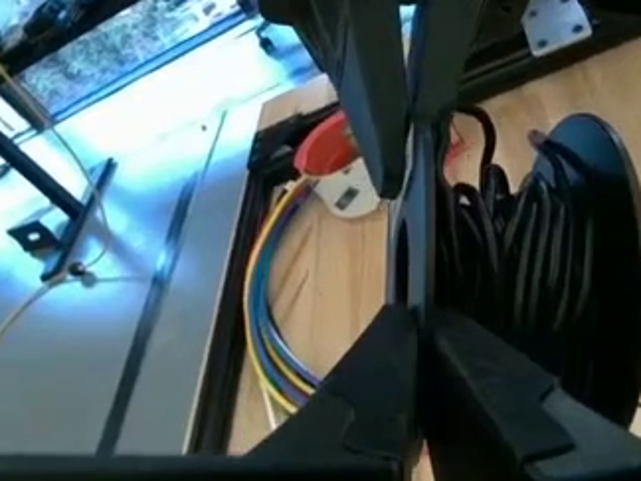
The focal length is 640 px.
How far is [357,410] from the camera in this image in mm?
68

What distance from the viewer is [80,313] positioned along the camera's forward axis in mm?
2374

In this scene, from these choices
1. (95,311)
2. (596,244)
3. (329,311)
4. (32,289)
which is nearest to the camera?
(596,244)

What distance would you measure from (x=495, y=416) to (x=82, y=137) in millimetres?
3840

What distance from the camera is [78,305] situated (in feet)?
7.928

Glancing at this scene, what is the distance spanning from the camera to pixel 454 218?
0.129 m

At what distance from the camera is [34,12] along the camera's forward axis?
202.1 cm

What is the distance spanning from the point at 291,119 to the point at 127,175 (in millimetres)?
2481

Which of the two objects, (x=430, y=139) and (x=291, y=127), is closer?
(x=430, y=139)

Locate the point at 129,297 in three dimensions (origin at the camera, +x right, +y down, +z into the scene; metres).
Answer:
(-0.667, 0.201, 2.274)

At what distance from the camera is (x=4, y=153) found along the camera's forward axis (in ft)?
8.722

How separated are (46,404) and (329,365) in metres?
1.917

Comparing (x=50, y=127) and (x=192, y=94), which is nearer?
(x=192, y=94)

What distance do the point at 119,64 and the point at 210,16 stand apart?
0.586 metres

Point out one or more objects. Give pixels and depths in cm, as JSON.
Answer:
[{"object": "wound coil", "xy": [501, 266], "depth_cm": 12.9}]

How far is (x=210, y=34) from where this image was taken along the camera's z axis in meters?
3.481

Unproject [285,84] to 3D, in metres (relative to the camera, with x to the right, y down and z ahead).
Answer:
(-0.148, -0.686, 2.807)

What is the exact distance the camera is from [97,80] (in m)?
3.620
